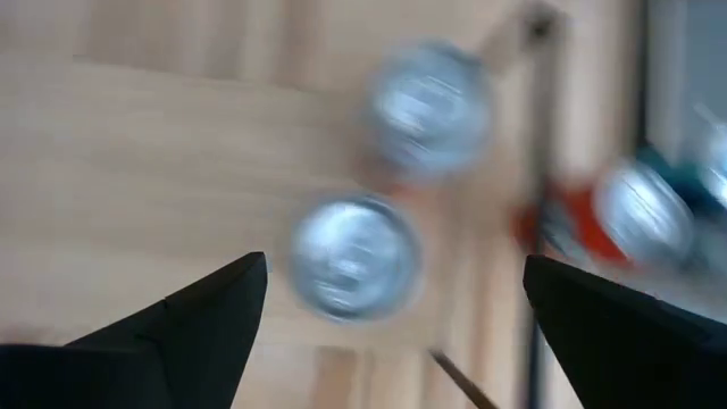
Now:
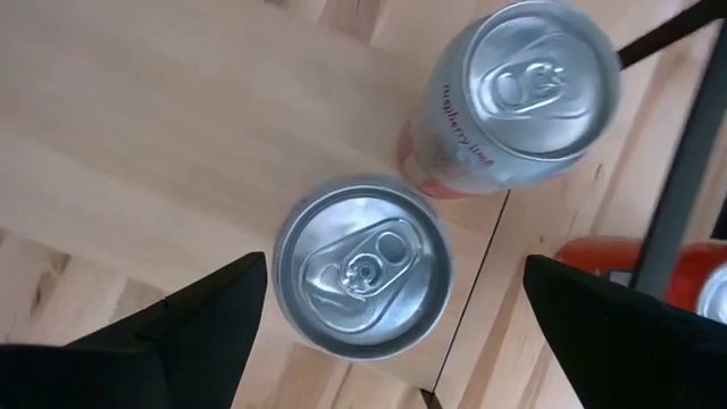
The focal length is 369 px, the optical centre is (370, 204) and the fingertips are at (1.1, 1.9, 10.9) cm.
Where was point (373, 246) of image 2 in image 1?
[361, 246]
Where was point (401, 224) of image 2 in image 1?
[376, 225]
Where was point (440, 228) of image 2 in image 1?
[405, 219]
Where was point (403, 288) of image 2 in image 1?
[389, 268]
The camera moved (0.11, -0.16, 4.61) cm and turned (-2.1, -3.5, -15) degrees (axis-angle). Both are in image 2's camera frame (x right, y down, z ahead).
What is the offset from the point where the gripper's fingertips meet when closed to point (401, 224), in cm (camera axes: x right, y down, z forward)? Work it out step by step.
Match in image 1: (376, 225)
Lens distortion: small
Without the rotation = (376, 225) rotated by (2.1, 3.5, 15) degrees = (394, 215)
Shift in y = 215 - 224 = -9 px, too small to triangulate
Depth by eye ≈ 12.0 cm
Right of the camera = (x - centre x) * depth / focal length = (401 - 370) * 12.0 / 369 = 1.0 cm
Down from the camera = (y - centre y) * depth / focal length = (224 - 204) * 12.0 / 369 = 0.7 cm
From the fingertips = (right, down, depth) - fingertips = (1.0, 0.7, 12.0) - (1.1, 1.9, 10.9) = (-0.1, -1.2, 1.1) cm
Would closing now pinch that exact spot? maybe
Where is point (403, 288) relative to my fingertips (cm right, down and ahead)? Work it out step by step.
Match in image 1: (389, 268)
Lens distortion: small
Without the rotation = (389, 268) rotated by (2.1, 3.5, 15) degrees = (396, 260)
Shift in y = 260 - 288 = -28 px
Pixels from centre = 260 - 204 = 56 px
Depth = (focal length * move down - pixels from centre * move ahead) / shift = (369 * (-0.16) - 56 * 4.61) / (-28) = (-59.04 - 258.16) / (-28) = -317.2 / (-28) = 11.3 cm
Right of the camera = (x - centre x) * depth / focal length = (403 - 370) * 11.3 / 369 = 1.0 cm
Down from the camera = (y - centre y) * depth / focal length = (288 - 204) * 11.3 / 369 = 2.6 cm
From the fingertips = (right, down, depth) - fingertips = (1.0, 2.6, 11.3) - (1.1, 1.9, 10.9) = (-0.1, 0.7, 0.4) cm
Would closing now pinch that exact spot? yes
